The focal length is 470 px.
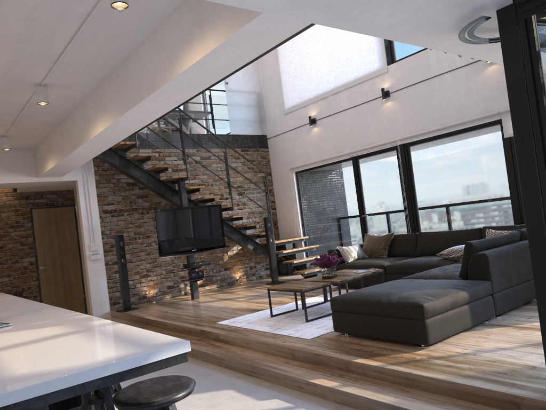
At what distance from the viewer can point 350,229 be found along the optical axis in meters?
8.45

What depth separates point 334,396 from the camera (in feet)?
10.6

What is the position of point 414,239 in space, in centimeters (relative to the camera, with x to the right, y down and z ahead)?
(201, 39, 675)

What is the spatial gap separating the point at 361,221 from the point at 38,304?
580 cm

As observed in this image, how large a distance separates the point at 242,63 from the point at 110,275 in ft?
17.9

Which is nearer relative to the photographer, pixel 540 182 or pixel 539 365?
pixel 540 182

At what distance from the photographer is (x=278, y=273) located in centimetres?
986

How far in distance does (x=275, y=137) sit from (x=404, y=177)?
129 inches

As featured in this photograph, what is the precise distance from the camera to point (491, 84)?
6173 mm

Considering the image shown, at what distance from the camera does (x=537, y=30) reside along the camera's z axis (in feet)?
7.93

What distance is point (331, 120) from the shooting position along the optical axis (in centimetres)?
850

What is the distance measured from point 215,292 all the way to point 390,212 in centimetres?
332

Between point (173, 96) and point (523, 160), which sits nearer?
point (523, 160)

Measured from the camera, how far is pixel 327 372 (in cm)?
358

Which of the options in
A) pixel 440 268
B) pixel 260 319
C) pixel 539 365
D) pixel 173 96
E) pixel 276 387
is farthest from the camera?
pixel 260 319

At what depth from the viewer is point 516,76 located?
248 centimetres

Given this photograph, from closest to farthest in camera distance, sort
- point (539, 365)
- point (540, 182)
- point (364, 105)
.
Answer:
point (540, 182), point (539, 365), point (364, 105)

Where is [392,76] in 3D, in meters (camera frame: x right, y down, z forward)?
(1.87, -2.11, 7.38)

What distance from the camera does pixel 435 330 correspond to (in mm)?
3551

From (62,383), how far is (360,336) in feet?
10.3

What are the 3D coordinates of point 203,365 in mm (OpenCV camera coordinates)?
(-670, 1478, 4552)

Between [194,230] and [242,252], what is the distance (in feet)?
6.13

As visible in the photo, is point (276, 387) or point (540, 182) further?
point (276, 387)
